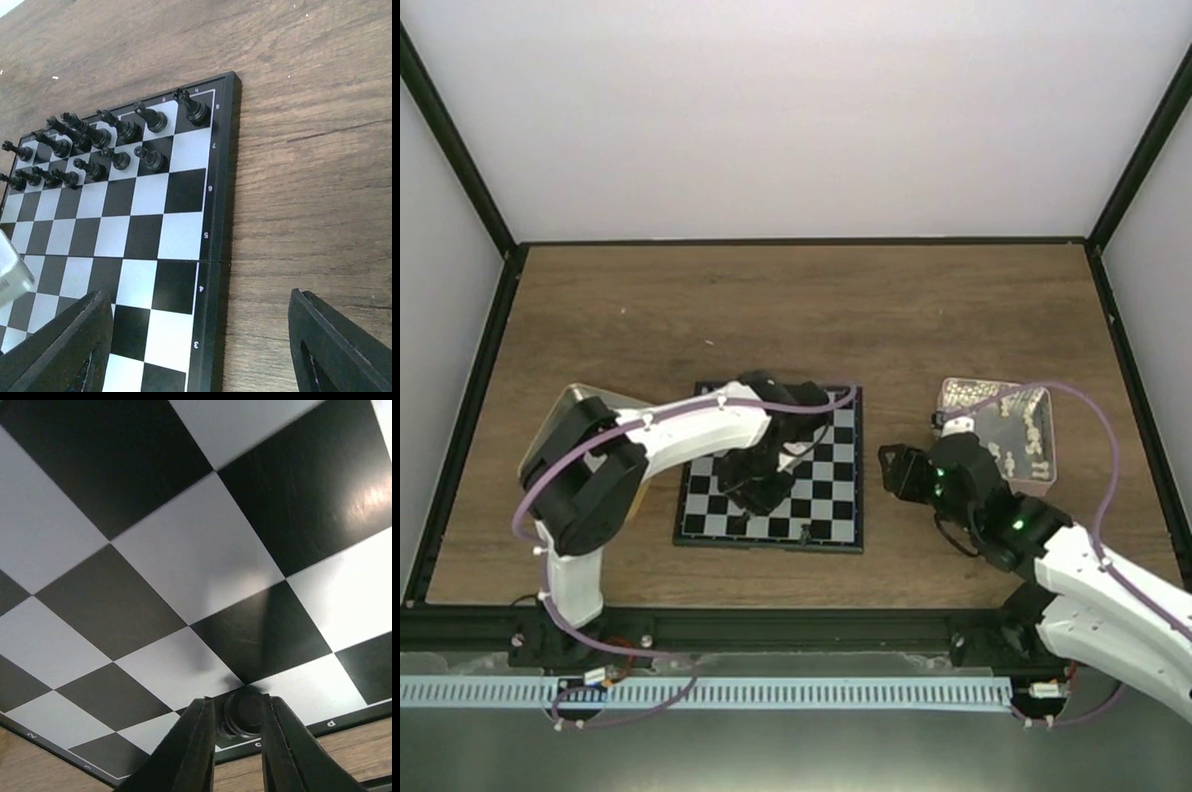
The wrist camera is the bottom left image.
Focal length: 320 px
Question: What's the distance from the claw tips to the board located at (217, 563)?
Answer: 46mm.

